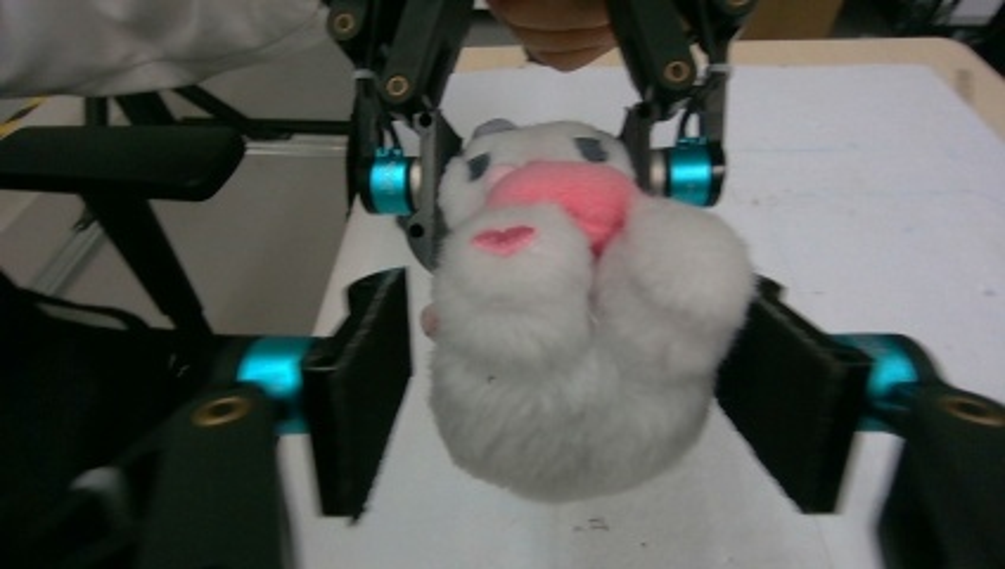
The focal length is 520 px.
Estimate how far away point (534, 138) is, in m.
0.116
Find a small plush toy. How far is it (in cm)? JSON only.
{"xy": [596, 278], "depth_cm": 7.0}
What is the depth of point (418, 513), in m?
0.244
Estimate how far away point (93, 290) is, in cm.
135.2
